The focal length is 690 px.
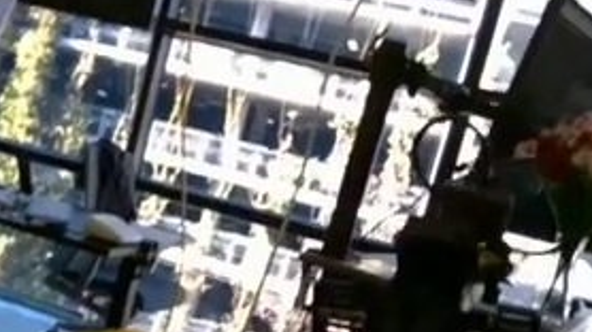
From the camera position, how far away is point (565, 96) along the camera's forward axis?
110.1 cm

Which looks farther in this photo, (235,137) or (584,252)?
(235,137)

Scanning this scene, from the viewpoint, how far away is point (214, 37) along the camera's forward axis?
3425 millimetres

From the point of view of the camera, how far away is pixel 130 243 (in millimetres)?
2090

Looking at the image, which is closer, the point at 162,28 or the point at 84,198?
the point at 84,198

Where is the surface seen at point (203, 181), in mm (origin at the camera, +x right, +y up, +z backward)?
(-464, -83, -3405)

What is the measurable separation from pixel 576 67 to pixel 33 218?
166.8 cm

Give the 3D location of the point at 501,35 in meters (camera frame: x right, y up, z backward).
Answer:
(0.933, 0.589, -3.358)

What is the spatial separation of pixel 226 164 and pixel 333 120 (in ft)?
1.822

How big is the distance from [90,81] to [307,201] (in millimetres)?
1238

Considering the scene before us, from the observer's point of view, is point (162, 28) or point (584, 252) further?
point (162, 28)

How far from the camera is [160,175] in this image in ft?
11.261

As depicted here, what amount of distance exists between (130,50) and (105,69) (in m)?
0.160

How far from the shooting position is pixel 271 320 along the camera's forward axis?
10.928 ft

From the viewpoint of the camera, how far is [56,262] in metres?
3.271

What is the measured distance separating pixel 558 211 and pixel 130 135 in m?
2.666

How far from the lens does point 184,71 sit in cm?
344.2

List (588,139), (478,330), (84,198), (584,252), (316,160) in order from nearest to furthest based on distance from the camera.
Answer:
(478,330)
(588,139)
(584,252)
(84,198)
(316,160)

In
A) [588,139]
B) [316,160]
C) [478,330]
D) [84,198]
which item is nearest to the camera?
[478,330]

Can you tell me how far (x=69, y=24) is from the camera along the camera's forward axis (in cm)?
348.2

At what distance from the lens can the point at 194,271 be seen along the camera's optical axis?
336.2 centimetres

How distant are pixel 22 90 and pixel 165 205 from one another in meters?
0.936

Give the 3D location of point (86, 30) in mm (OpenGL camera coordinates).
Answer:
(-1053, 669, -3476)
